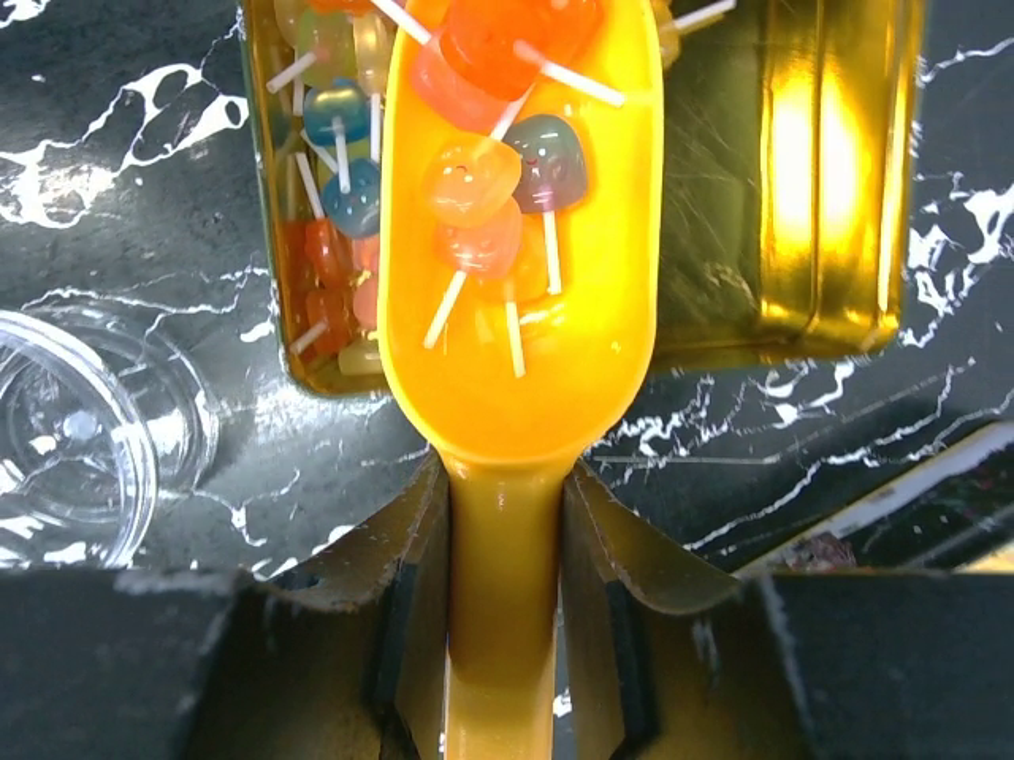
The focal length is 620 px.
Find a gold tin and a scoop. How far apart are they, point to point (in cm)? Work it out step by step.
Gold tin: at (789, 95), depth ≈ 21.4 cm
Scoop: at (509, 434), depth ≈ 12.3 cm
Offset in the image plane ≈ 14.7 cm
Depth offset = 21.4 - 12.3 = 9.1 cm
Total distance = √(offset in the image plane² + depth offset²) = √(14.7² + 9.1²) = 17.3 cm
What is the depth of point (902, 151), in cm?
17.2
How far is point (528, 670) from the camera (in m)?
0.125
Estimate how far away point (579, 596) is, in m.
0.099
